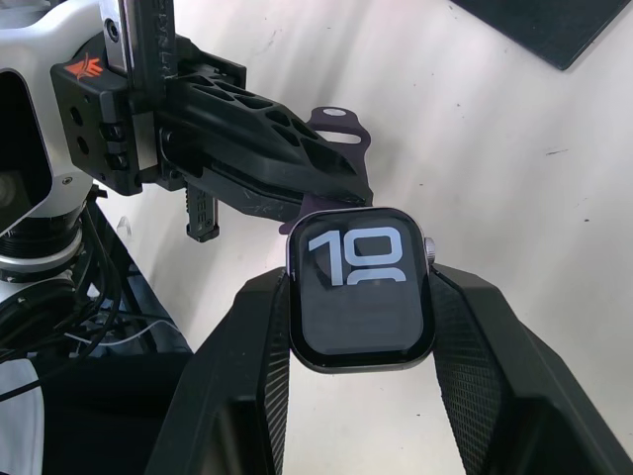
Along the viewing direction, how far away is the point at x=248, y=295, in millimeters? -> That's 82 millimeters.
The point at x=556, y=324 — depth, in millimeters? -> Looks like 135 millimeters.
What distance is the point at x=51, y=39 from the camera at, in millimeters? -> Looks like 117 millimeters.
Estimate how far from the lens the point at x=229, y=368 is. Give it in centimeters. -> 6.2 centimeters or so.
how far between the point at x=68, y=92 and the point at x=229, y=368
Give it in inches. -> Just about 3.7 inches.
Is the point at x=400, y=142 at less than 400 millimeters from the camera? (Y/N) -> Y.
